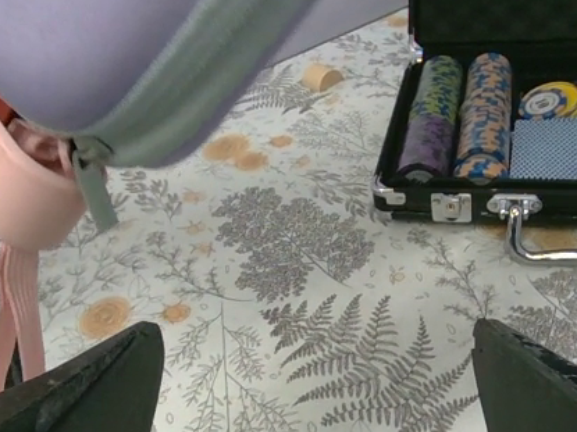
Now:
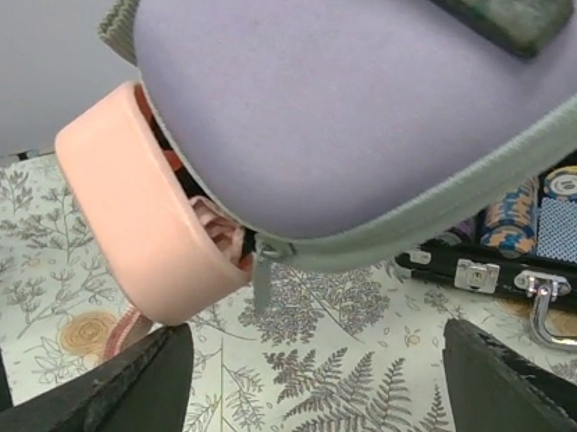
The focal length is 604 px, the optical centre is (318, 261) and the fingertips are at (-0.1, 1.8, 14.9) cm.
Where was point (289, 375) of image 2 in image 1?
[284, 327]
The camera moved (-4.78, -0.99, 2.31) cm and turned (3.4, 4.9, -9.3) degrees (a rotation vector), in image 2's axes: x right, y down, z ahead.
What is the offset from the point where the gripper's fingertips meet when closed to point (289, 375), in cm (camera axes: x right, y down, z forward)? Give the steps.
Same point in image 1: (284, 327)
Lens distortion: small
Corrected for the turn = (284, 327) rotated by (-3.4, -4.9, 9.3) degrees = (218, 353)
Parallax in x = 218 - 289 = -71 px
Pixels from centre = 218 - 318 = -100 px
Depth = (focal length * move right - pixels from centre * move ahead) / parallax = (604 * (-4.78) - (-100) * 2.31) / (-71) = (-2887.12 - (-231)) / (-71) = -2656.12 / (-71) = 37.4 cm
Right of the camera = (x - centre x) * depth / focal length = (289 - 318) * 37.4 / 604 = -1.8 cm
Down from the camera = (y - centre y) * depth / focal length = (375 - 261) * 37.4 / 604 = 7.1 cm
From the fingertips = (right, down, depth) - fingertips = (-1.8, 7.1, 37.4) - (-0.1, 1.8, 14.9) = (-1.7, 5.3, 22.5) cm
Between the fingers? no
